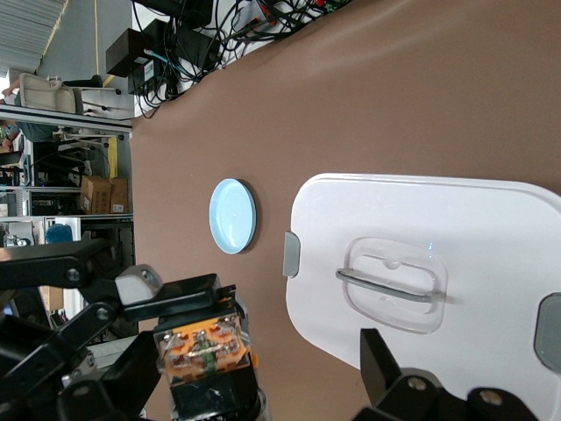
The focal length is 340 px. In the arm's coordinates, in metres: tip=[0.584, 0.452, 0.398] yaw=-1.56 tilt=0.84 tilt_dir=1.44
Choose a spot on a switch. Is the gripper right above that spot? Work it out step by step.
Switch: pixel (203, 348)
Where the gripper would land: (260, 335)
Error right in the picture ≈ -0.003 m
Error up in the picture ≈ 0.001 m
Picture right, in the arm's axes = (cos(yaw), sin(yaw)) = (cos(-1.56), sin(-1.56)) = (0.011, -1.000)
Picture up, in the arm's axes = (-sin(yaw), cos(yaw)) = (1.000, 0.011)
Move = error right × picture right + error up × picture up = -0.003 × (0.011, -1.000) + 0.001 × (1.000, 0.011) = (0.001, 0.003) m
Goal = tip + move = (0.584, 0.452) + (0.001, 0.003) = (0.585, 0.455) m
Distance to move = √(0.001² + 0.003²) = 0.003 m
Lined up (within 0.02 m)? 0.003 < 0.02, so yes
